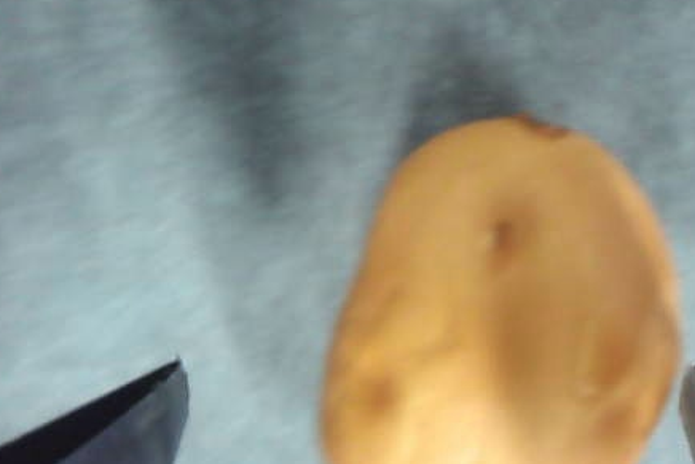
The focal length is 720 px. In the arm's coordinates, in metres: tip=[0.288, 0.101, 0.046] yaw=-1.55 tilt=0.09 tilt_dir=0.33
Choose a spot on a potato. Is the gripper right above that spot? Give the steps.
Potato: pixel (507, 349)
Spot straight below the gripper: (447, 380)
Gap right in the picture ≈ 0.009 m
Gap up in the picture ≈ 0.012 m
Picture right, in the arm's axes = (cos(yaw), sin(yaw)) = (cos(-1.55), sin(-1.55)) = (0.021, -1.000)
Picture up, in the arm's axes = (-sin(yaw), cos(yaw)) = (1.000, 0.021)
Move = gap right * picture right + gap up * picture up = 0.009 * (0.021, -1.000) + 0.012 * (1.000, 0.021) = (0.012, -0.009) m
New position = tip + move = (0.288, 0.101) + (0.012, -0.009) = (0.300, 0.092) m
Distance to move = sqrt(0.012^2 + (-0.009)^2) = 0.015 m
Lined up (within 0.02 m)? 0.015 < 0.02, so yes
